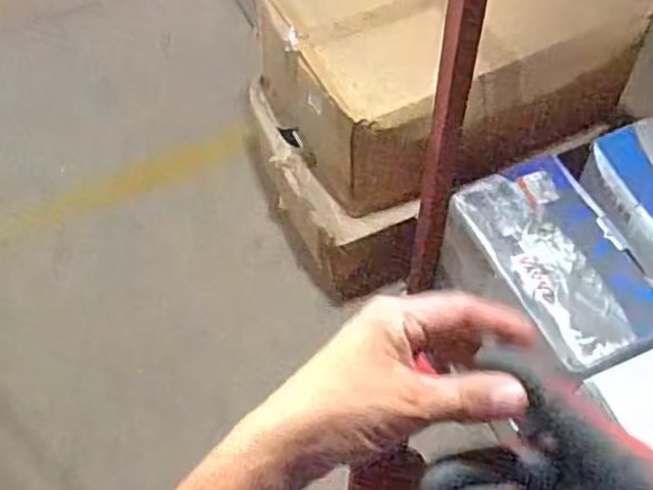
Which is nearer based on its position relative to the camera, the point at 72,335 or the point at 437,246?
the point at 437,246

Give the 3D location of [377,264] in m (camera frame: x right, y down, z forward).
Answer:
(0.104, 0.041, 1.493)

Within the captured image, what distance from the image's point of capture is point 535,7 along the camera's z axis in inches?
52.85

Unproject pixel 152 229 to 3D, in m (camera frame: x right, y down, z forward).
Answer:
(-0.471, -0.041, 1.975)

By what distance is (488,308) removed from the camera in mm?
386

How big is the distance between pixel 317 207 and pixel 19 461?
920 millimetres

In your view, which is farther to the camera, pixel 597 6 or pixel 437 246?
pixel 437 246

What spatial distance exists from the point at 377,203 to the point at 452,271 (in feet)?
0.673

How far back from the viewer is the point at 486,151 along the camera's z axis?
1348 millimetres

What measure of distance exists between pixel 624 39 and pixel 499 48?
228 mm

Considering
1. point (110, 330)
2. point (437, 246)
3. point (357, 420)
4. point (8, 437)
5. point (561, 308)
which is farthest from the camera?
point (110, 330)

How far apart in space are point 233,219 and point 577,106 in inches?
36.03

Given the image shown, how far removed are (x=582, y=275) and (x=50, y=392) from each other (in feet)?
4.152

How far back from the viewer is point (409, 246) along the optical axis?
1.492 m

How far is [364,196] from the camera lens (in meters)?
1.386

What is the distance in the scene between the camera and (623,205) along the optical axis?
1.383 m

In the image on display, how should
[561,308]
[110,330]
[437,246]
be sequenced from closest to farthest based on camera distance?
[561,308], [437,246], [110,330]

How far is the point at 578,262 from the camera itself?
1.295 metres

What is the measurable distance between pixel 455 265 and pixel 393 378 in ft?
3.600

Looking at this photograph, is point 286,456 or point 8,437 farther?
point 8,437

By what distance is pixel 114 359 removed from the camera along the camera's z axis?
1862 mm

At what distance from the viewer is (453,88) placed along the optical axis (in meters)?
1.094

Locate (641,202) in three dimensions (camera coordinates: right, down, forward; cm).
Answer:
(60.1, -8.0, 137.4)
